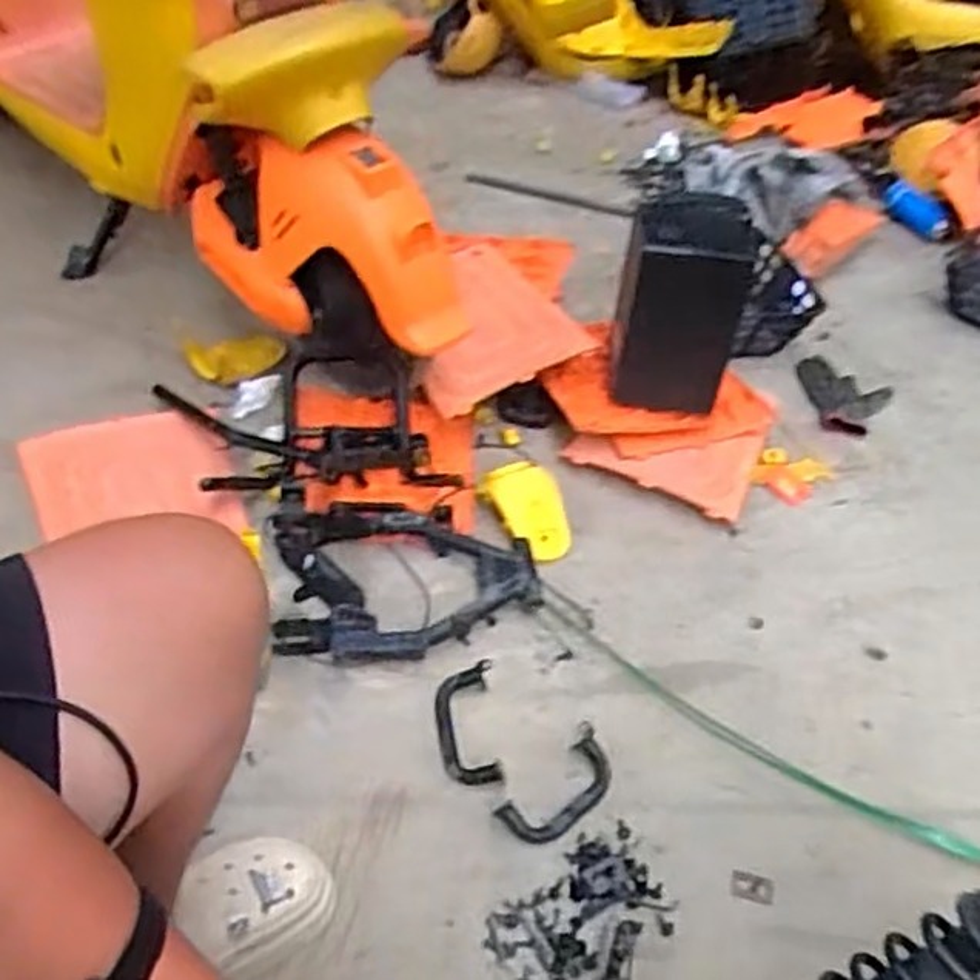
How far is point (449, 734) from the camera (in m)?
1.107
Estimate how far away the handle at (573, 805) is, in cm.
106.1
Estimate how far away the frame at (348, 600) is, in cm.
124.2
